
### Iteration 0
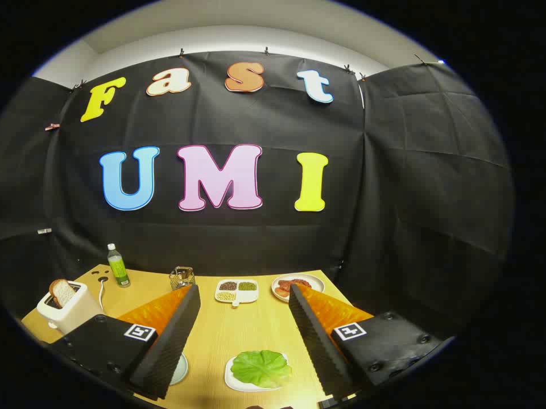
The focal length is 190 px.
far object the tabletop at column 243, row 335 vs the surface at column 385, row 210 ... the surface at column 385, row 210
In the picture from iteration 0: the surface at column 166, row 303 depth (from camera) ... 94 mm
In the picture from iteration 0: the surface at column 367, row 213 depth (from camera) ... 893 mm

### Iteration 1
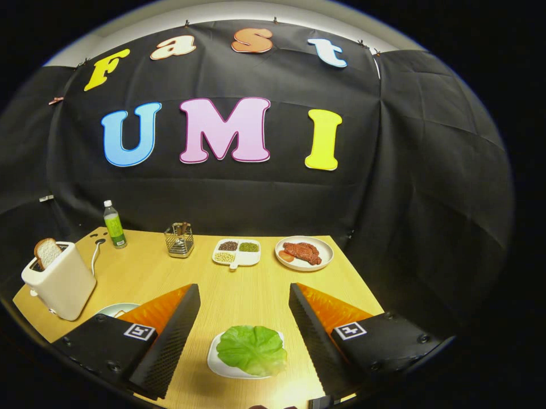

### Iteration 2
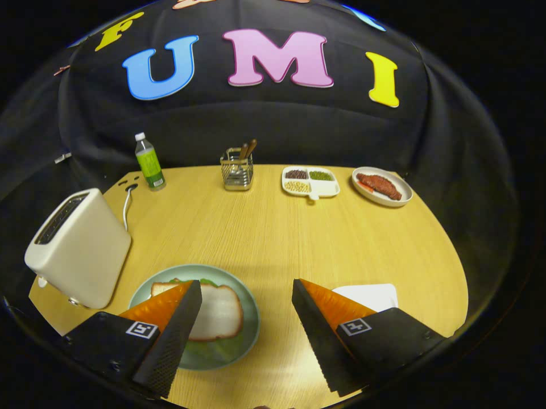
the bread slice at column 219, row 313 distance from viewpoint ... 199 mm
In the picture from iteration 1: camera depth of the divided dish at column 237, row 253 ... 592 mm
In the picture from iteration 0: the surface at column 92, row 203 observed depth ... 610 mm
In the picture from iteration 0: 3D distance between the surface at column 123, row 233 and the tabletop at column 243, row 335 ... 748 mm
